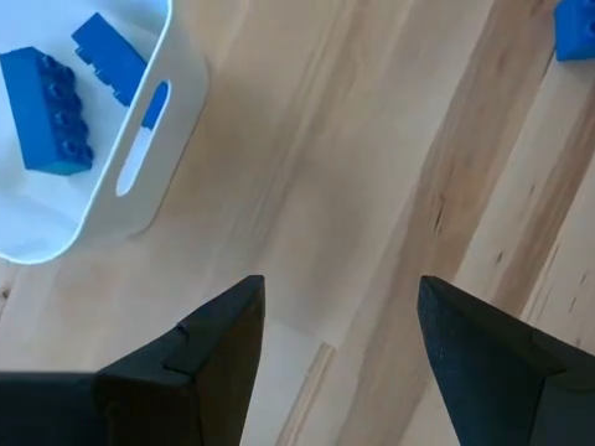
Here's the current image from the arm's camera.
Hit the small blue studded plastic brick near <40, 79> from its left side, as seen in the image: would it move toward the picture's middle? Yes
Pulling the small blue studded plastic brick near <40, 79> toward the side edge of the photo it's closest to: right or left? Left
